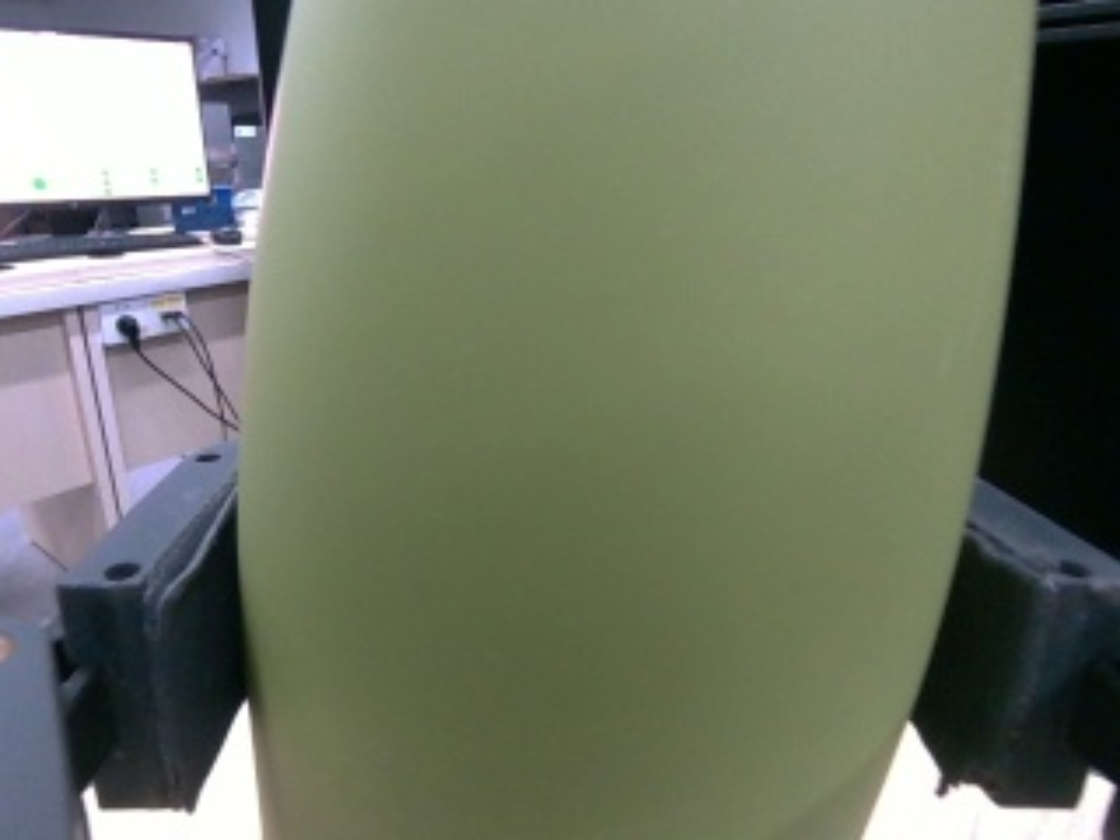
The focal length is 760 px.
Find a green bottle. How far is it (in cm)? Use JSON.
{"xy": [642, 211], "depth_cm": 5.0}
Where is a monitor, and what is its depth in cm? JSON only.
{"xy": [33, 117], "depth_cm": 156.5}
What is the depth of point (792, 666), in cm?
6.1
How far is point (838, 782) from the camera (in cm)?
6.8
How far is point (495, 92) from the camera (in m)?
0.050
